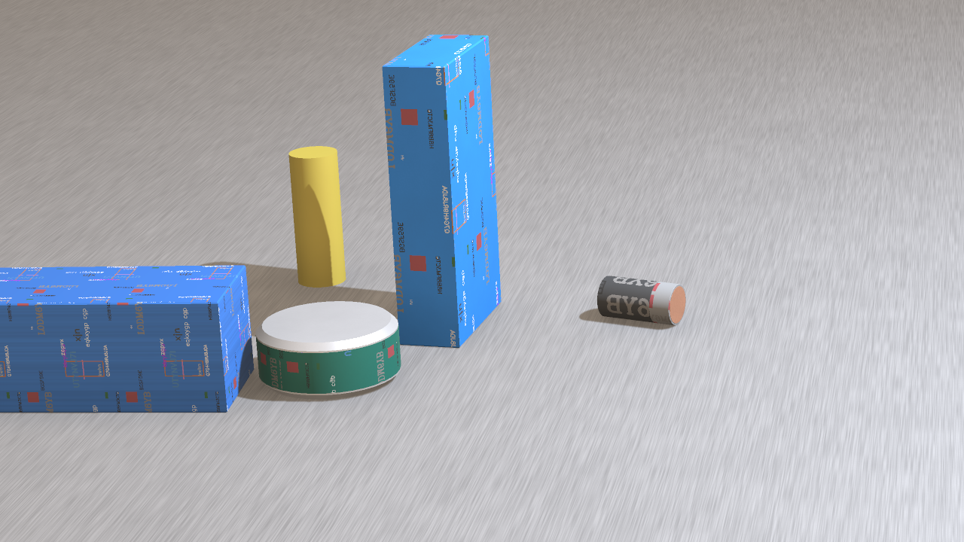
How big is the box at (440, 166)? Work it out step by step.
True span ≈ 19.6 cm
Endpoints: (434, 34), (449, 347)
Span in pixels = √((449 - 434)² + (347 - 34)²) = 313 px
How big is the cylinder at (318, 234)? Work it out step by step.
True span ≈ 9.5 cm
Endpoints: (312, 146), (322, 287)
Span in pixels = √((322 - 312)² + (287 - 146)²) = 141 px
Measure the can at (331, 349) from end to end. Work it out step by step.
True span ≈ 8.3 cm
Endpoints: (258, 355), (399, 344)
Span in pixels = √((399 - 258)² + (355 - 344)²) = 141 px
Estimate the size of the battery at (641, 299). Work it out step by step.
True span ≈ 5.5 cm
Endpoints: (597, 294), (685, 305)
Span in pixels = √((685 - 597)² + (305 - 294)²) = 89 px
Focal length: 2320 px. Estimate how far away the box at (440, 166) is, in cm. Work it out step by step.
Distance from the camera = focal length · true span / span in pixels = 2320 · 19.6 / 313 = 145.3 cm
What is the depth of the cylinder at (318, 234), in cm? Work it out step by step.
Distance from the camera = focal length · true span / span in pixels = 2320 · 9.5 / 141 = 156.3 cm
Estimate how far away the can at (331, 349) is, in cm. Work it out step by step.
Distance from the camera = focal length · true span / span in pixels = 2320 · 8.3 / 141 = 136.6 cm
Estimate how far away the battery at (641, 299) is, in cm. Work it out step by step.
Distance from the camera = focal length · true span / span in pixels = 2320 · 5.5 / 89 = 143.4 cm
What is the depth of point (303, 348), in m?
1.345
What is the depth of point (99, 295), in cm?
134.5
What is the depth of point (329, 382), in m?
1.348
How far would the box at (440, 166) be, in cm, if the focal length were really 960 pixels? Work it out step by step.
Distance from the camera = focal length · true span / span in pixels = 960 · 19.6 / 313 = 60.1 cm
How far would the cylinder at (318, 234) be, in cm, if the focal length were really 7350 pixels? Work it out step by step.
Distance from the camera = focal length · true span / span in pixels = 7350 · 9.5 / 141 = 495.2 cm
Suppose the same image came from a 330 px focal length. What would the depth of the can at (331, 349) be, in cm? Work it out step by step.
Distance from the camera = focal length · true span / span in pixels = 330 · 8.3 / 141 = 19.4 cm
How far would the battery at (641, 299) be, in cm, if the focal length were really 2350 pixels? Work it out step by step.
Distance from the camera = focal length · true span / span in pixels = 2350 · 5.5 / 89 = 145.2 cm
